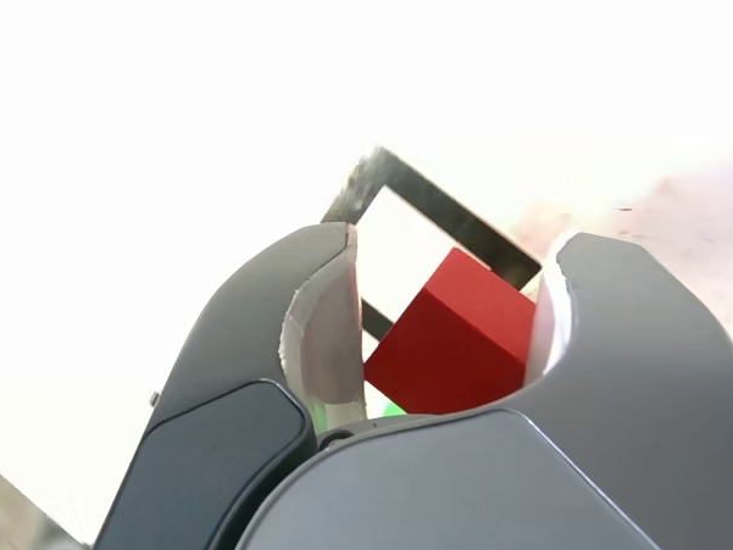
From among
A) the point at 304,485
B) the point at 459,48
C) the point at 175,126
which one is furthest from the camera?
the point at 175,126

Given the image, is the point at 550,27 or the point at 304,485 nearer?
the point at 304,485

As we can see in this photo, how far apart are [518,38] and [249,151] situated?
0.489 ft

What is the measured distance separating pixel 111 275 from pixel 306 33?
0.741ft

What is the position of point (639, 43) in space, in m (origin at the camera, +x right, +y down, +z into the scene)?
(0.109, -0.093, 0.191)

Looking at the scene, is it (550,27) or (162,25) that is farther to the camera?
(162,25)

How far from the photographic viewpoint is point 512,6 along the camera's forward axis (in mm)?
200

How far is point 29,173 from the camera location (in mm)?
332

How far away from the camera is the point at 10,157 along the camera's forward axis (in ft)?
1.091

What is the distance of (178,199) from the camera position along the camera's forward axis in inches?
11.65

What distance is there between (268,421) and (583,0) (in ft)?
0.678

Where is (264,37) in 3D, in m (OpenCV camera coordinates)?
(-0.052, -0.121, 0.239)

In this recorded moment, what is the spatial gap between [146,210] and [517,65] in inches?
9.36

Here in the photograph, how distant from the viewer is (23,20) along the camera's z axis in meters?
0.284

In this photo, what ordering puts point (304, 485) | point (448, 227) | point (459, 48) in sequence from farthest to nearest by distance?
point (448, 227) → point (459, 48) → point (304, 485)

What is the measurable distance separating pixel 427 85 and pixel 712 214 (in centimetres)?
13.6

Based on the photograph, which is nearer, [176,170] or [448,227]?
[448,227]

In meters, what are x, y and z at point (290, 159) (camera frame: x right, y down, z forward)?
(-0.042, -0.064, 0.260)

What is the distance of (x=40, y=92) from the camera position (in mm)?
301

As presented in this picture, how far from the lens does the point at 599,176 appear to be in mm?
213

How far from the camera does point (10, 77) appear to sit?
30.5 centimetres

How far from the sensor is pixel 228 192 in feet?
0.923

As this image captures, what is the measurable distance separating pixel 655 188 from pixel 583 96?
0.167 feet
